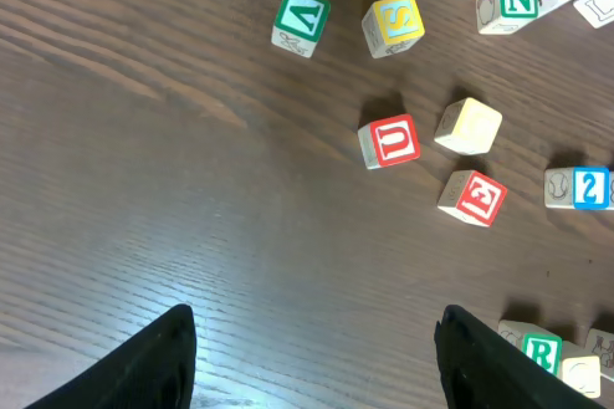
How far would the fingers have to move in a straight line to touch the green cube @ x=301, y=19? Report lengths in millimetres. 216
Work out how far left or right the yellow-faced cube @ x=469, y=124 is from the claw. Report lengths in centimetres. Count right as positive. +10.6
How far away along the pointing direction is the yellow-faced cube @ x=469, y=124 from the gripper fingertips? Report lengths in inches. 7.7
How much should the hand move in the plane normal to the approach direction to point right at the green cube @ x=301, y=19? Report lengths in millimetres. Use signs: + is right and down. -8, -54
